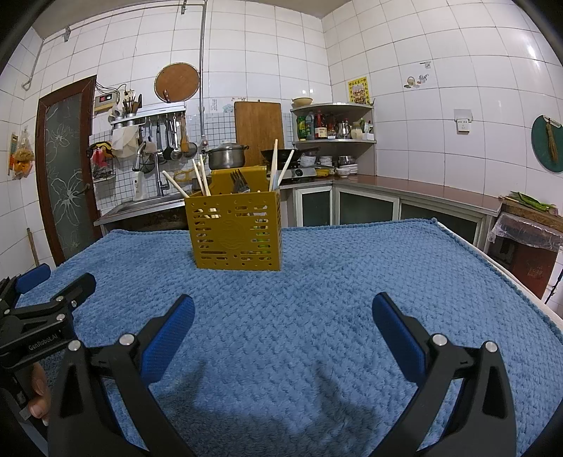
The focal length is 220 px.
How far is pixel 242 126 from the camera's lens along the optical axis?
62.88 inches

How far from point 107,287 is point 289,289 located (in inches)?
12.82

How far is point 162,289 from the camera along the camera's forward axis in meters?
0.297

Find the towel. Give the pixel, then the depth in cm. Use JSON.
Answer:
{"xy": [352, 274], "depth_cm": 32.2}

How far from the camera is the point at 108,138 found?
1.111 m

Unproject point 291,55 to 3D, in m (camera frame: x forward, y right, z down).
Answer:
(1.604, 0.096, -1.721)

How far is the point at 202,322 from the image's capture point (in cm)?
23.4

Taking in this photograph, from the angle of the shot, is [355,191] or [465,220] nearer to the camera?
[465,220]

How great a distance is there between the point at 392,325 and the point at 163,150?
161.7cm

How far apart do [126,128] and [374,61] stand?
6.724 feet

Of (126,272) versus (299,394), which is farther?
(126,272)

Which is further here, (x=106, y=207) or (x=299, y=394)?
(x=106, y=207)

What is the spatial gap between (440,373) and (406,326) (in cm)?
2.9

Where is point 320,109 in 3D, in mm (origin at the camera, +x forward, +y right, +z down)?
(1640, 333, -1050)

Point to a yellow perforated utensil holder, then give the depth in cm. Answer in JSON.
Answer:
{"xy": [236, 234], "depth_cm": 33.7}

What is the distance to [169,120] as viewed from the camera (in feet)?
4.162

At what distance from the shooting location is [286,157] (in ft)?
4.760

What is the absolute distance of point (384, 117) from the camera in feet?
4.881

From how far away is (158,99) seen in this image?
122.6 centimetres
